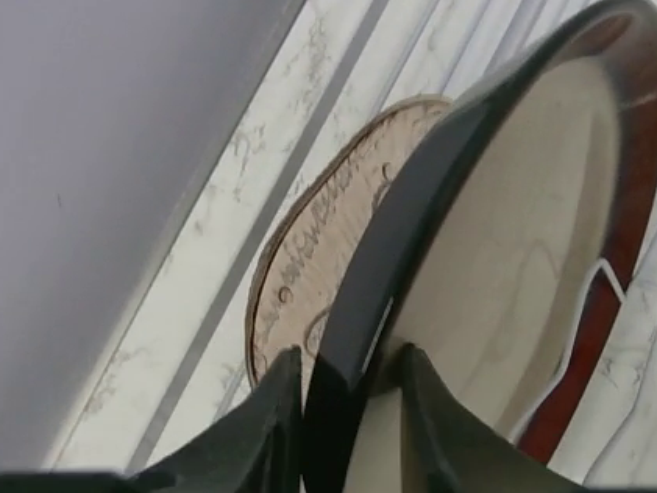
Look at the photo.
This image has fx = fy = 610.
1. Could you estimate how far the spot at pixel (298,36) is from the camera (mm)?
410 mm, roughly.
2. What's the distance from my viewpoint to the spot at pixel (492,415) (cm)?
21.9 cm or so.
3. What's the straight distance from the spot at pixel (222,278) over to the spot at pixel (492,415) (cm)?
Close to 20.6 cm.
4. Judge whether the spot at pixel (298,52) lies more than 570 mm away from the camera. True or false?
false
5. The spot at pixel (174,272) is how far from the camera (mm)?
Approximately 394 mm.
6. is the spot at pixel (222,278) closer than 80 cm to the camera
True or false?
true
